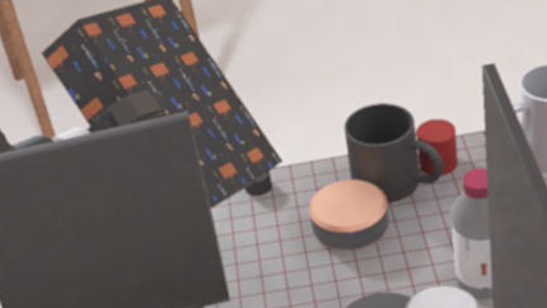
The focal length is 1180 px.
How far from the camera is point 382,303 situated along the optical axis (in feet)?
4.009

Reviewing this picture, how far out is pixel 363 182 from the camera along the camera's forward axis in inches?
52.23

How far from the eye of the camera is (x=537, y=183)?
640 mm

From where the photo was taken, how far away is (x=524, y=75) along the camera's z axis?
1.330 meters

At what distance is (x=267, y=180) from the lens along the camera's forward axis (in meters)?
1.382

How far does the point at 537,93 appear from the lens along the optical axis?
1359 millimetres

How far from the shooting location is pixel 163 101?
1104mm

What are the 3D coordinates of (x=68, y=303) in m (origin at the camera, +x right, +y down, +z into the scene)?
(-0.107, 0.078, 0.612)

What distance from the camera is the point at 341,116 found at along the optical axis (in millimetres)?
2670

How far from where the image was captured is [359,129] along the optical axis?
4.478ft
